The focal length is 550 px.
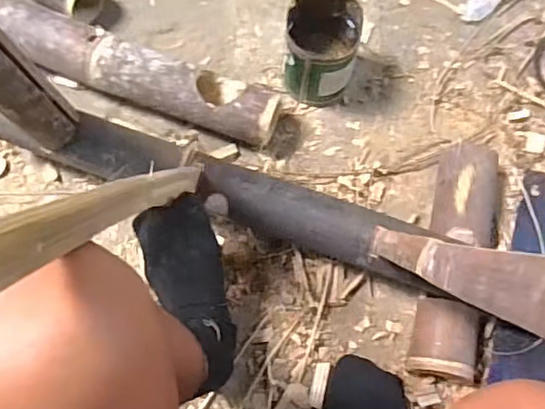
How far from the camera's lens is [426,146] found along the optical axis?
0.801m

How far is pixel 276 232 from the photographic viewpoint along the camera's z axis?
2.237 feet

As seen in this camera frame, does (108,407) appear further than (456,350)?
No

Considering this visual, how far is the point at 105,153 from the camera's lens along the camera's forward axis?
0.696 meters

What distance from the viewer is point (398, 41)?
84.6 centimetres

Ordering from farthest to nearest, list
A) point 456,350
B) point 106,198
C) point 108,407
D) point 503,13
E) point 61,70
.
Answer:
point 503,13, point 61,70, point 456,350, point 106,198, point 108,407

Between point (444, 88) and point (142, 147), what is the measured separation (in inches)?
17.35

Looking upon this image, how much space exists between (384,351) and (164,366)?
44.4 cm

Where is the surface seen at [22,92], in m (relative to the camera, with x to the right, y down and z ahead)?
(-0.254, -0.111, 0.596)

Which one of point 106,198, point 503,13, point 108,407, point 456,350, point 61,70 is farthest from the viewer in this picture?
point 503,13

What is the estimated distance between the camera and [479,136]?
2.633 feet

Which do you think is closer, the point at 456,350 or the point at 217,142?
the point at 456,350

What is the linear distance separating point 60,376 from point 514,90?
77.3 centimetres

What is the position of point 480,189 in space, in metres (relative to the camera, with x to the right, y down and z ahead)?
(0.269, -0.018, 0.717)

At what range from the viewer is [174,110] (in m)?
0.748

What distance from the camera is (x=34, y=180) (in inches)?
30.32

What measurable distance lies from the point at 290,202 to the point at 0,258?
0.492 meters

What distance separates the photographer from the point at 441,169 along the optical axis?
76.5cm

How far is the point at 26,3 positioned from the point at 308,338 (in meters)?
0.569

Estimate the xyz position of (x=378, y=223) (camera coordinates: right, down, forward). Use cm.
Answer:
(12.9, 2.5, 67.2)

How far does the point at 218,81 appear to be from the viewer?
2.560ft

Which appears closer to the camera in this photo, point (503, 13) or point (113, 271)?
point (113, 271)

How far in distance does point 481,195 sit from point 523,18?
313 millimetres
